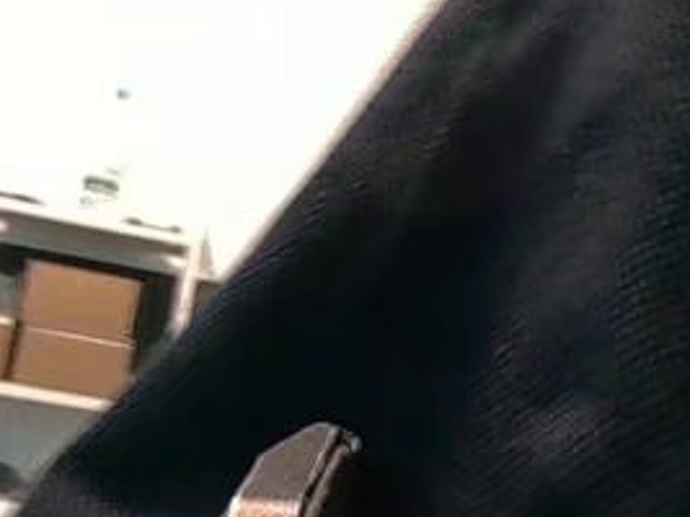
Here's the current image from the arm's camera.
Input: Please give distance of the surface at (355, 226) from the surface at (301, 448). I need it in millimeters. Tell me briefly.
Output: Approximately 29 mm.
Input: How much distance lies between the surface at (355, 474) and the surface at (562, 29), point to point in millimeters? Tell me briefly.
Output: They're about 52 mm apart.
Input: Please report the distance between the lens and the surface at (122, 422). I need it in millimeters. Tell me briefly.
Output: 120 mm.
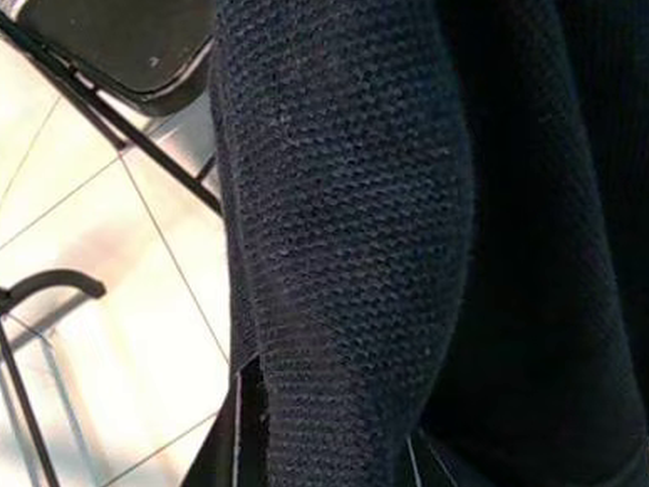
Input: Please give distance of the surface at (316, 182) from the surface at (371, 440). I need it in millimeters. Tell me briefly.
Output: Approximately 24 mm.
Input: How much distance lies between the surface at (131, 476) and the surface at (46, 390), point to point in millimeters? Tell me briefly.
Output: They're about 209 mm apart.
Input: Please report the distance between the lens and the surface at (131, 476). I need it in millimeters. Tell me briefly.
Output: 905 mm.
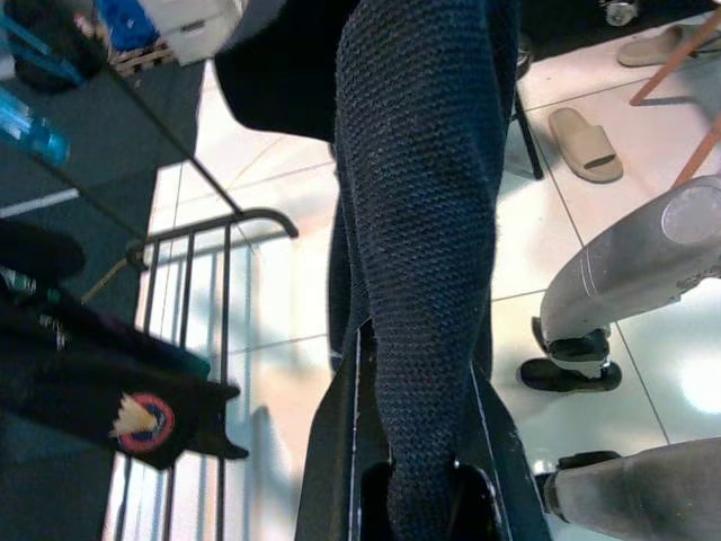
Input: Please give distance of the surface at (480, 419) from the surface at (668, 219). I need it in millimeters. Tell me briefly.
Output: Approximately 434 mm.
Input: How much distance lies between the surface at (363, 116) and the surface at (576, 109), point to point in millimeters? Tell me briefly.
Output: They're about 1272 mm apart.
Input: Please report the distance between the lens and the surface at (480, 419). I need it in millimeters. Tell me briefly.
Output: 67 mm.
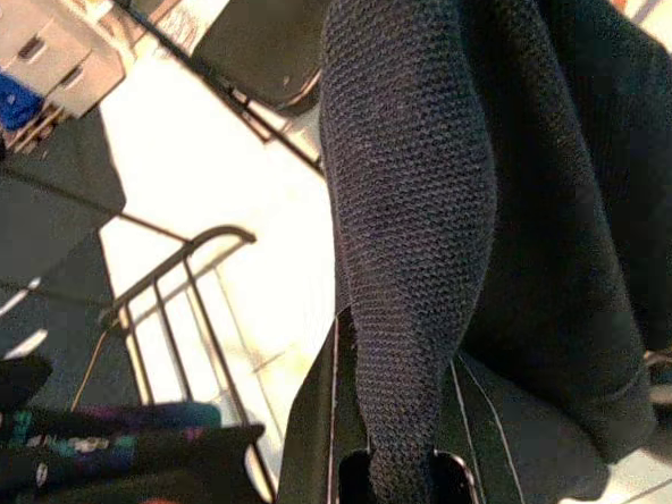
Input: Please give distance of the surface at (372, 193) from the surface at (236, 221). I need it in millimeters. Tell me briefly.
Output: Approximately 1064 mm.
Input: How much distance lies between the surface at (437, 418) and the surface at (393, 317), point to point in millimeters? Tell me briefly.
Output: They're about 16 mm apart.
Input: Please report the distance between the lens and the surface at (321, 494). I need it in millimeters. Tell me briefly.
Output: 56 mm.
